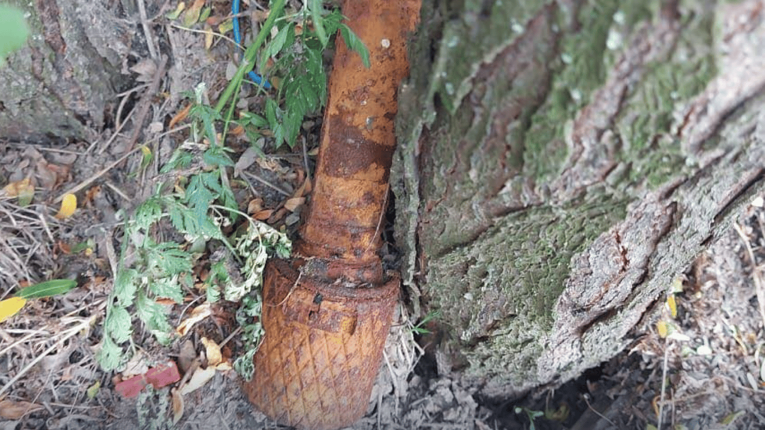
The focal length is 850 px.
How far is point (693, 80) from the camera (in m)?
0.234
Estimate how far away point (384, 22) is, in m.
0.300
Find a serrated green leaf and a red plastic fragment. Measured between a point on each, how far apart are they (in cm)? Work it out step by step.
Serrated green leaf: at (47, 288), depth: about 33.4 cm
Red plastic fragment: at (149, 378), depth: about 34.8 cm
Difference in the image plane: about 5.3 cm
Depth difference = 34.8 - 33.4 = 1.4 cm
Distance = sqrt(difference in the image plane^2 + depth difference^2) = sqrt(5.3^2 + 1.4^2) = 5.5 cm
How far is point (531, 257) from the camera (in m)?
0.307
